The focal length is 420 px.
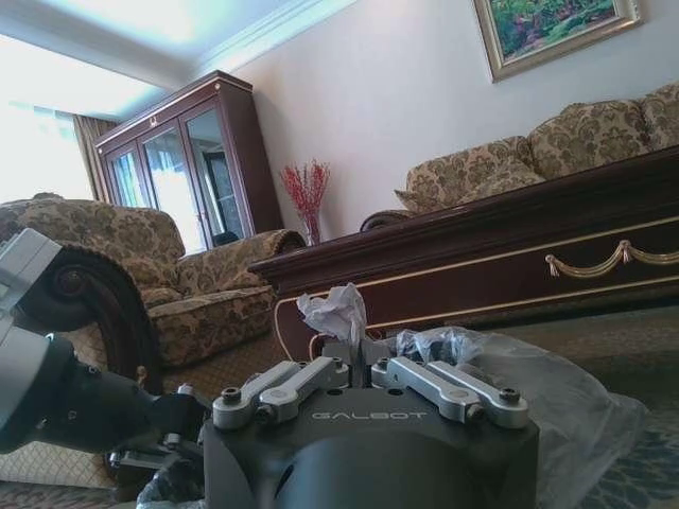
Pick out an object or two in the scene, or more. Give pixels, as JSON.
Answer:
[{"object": "crumpled paper scrap", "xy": [335, 313]}]

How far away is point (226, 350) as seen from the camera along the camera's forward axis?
4.584 ft

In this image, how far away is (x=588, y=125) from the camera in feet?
7.157

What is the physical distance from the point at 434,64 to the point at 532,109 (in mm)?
713

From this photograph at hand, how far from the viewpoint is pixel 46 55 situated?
2783mm

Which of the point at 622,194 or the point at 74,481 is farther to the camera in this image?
the point at 74,481

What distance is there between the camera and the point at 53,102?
3375 mm

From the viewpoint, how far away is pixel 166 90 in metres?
3.602

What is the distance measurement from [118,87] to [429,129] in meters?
2.527

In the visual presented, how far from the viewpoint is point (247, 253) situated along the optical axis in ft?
5.828

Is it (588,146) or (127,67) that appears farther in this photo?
(127,67)

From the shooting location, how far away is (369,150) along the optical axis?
304.0 centimetres

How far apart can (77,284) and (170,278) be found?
85.6 cm

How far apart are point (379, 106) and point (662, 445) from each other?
2.667 m

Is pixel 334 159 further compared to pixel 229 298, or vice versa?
pixel 334 159

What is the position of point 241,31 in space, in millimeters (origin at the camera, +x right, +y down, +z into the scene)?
(-767, -1870, 3384)

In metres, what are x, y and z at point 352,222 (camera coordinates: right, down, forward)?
(0.137, -0.274, 3.146)

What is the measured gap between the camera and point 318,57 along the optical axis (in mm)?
3154
